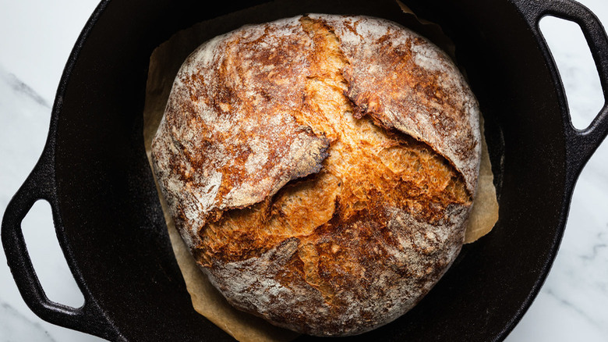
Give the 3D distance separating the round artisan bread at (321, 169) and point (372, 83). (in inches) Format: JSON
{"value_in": 2.5}
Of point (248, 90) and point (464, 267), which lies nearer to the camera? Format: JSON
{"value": "point (248, 90)"}
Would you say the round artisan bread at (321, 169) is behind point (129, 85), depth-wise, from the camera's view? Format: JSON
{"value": false}
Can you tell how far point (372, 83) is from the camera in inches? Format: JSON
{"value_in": 19.3}
